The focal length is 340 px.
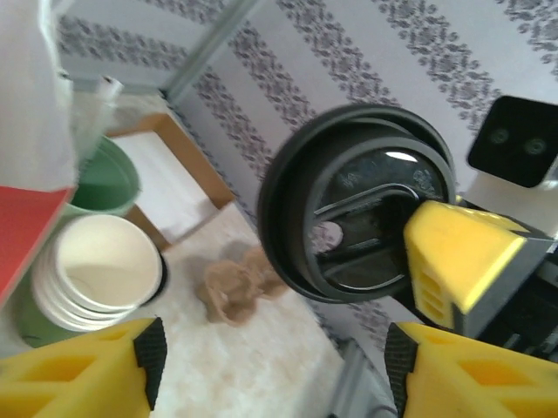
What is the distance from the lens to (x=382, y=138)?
0.122m

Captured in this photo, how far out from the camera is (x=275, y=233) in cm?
13.9

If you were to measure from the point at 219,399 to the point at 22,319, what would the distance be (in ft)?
0.888

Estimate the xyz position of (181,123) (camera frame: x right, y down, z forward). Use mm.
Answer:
(-217, -211, 813)

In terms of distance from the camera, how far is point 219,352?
0.509 meters

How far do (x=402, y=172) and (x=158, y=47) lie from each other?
0.697m

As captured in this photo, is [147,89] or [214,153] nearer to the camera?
[147,89]

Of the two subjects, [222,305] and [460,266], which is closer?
[460,266]

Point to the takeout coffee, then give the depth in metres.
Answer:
(350, 211), 0.134 metres

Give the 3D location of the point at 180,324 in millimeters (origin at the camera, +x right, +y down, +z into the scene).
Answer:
(-133, 160, 487)

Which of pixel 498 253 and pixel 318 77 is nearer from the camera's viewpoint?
pixel 498 253

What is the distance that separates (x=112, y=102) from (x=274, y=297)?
427mm

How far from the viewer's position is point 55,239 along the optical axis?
272 mm

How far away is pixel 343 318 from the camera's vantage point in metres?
0.793

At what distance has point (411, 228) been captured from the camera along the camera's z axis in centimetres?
12.5

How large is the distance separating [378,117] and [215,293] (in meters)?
0.460

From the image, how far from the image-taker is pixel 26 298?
301 mm

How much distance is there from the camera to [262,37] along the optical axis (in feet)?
2.348
